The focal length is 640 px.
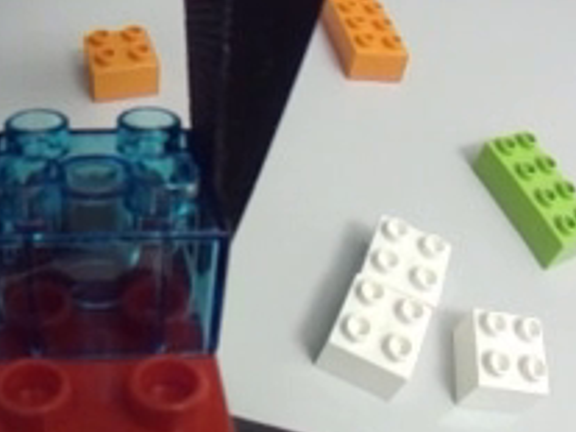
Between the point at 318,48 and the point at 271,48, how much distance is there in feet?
0.92

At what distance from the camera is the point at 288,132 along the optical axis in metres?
0.30

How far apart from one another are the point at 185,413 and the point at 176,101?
243mm

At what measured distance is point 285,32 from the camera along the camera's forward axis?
0.07 m

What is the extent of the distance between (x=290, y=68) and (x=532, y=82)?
1.114ft

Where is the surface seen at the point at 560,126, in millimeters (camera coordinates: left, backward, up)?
(-164, -349, 53)

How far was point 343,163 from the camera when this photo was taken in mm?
290

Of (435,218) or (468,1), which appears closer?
(435,218)

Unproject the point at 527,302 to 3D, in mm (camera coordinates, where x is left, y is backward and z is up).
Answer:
(-107, -262, -35)

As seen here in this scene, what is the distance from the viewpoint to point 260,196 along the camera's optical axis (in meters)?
0.27

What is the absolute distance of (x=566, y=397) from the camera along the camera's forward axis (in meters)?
0.24

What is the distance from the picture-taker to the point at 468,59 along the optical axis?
14.57 inches

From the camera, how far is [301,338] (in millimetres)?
229

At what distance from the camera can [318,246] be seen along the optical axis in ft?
0.84

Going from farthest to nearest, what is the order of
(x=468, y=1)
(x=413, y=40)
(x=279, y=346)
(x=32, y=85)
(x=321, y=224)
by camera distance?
(x=468, y=1) → (x=413, y=40) → (x=32, y=85) → (x=321, y=224) → (x=279, y=346)

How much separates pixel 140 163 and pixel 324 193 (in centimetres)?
19.5

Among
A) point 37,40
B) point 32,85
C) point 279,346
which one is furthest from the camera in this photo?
point 37,40

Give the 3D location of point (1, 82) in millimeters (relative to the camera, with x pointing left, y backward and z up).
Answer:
(139, -286, 69)

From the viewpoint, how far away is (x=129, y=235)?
77 millimetres

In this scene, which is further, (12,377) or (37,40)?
(37,40)

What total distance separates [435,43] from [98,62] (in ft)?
0.68

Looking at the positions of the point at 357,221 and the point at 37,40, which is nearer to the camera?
the point at 357,221

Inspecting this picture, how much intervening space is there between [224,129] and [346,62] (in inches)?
10.33
